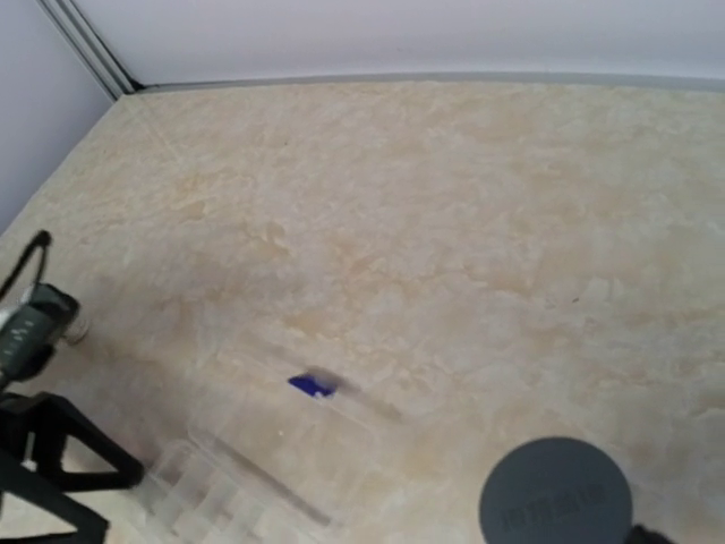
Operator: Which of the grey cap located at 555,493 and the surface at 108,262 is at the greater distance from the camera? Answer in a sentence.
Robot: The surface at 108,262 is the more distant one.
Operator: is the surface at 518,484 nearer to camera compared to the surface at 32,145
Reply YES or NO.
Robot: YES.
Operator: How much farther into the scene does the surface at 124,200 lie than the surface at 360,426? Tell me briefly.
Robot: Something like 26.8 cm.
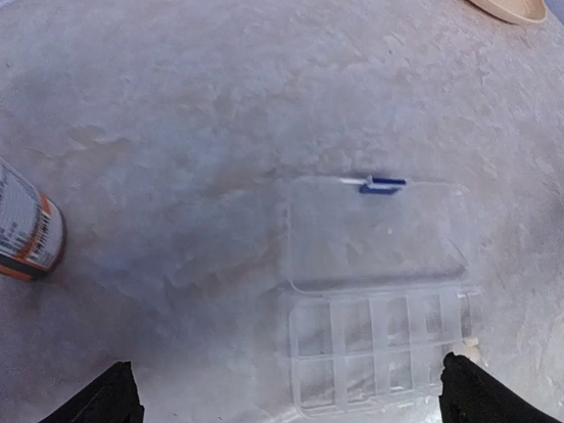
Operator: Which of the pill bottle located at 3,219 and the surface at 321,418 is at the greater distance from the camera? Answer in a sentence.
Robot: The surface at 321,418 is the more distant one.
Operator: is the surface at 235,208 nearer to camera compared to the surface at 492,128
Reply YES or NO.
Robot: YES.
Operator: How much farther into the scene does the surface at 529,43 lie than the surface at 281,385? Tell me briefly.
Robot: Something like 16.1 cm.
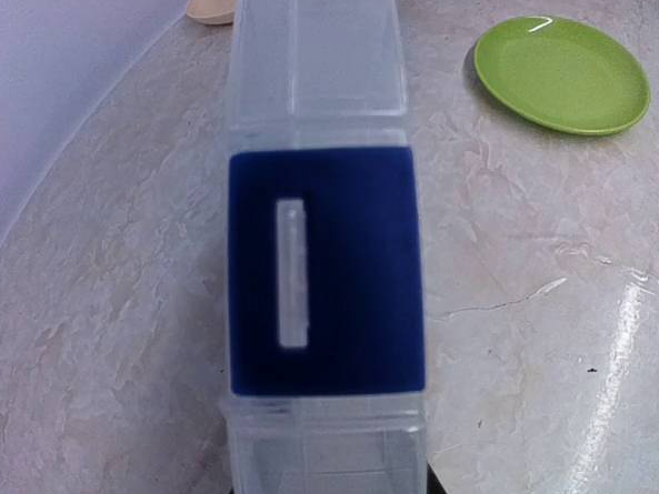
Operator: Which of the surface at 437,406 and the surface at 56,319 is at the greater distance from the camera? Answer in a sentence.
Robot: The surface at 56,319 is the more distant one.
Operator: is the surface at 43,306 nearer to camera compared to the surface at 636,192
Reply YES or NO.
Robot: NO.
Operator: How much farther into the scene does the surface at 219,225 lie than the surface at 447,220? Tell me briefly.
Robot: Something like 4.9 cm.
